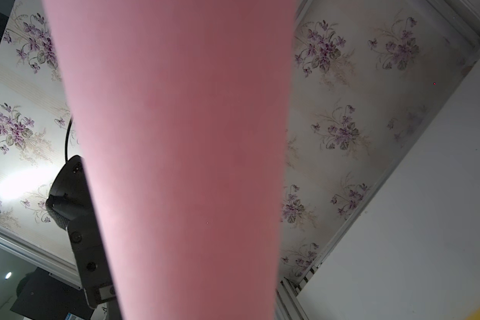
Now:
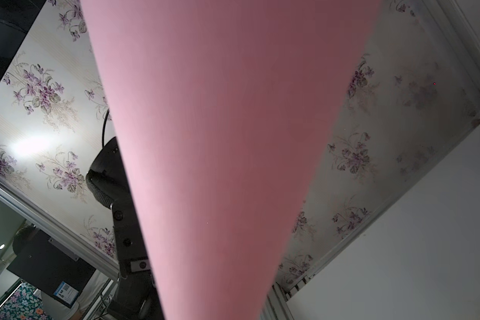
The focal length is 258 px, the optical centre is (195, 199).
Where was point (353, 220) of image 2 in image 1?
[354, 199]
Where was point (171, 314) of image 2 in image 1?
moved
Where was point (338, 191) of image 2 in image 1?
[332, 171]
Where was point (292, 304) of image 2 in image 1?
[302, 298]
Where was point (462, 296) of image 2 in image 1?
[476, 262]
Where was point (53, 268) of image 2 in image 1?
[56, 302]
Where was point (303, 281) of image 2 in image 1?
[311, 272]
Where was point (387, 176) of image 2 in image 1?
[382, 146]
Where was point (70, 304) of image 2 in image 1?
out of view
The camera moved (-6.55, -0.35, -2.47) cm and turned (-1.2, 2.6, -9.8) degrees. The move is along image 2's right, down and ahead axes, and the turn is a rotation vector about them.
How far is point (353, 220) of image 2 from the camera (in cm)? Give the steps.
Match in image 1: (354, 199)
Lens distortion: small
With the camera's turn undone = (354, 199) rotated by (1.2, -2.6, 9.8) degrees = (336, 219)
Shift in x = 336 - 353 = -17 px
Pixels from centre = 336 - 195 = 141 px
Depth = (focal length * move right - pixels from centre * move ahead) / shift = (258 * (-6.55) - 141 * (-2.47)) / (-17) = (-1689.9 - (-348.27)) / (-17) = -1341.63 / (-17) = 78.9 cm
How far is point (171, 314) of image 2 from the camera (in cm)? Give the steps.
Match in image 1: it moved, so can't triangulate
Depth by eye: about 6.3 cm
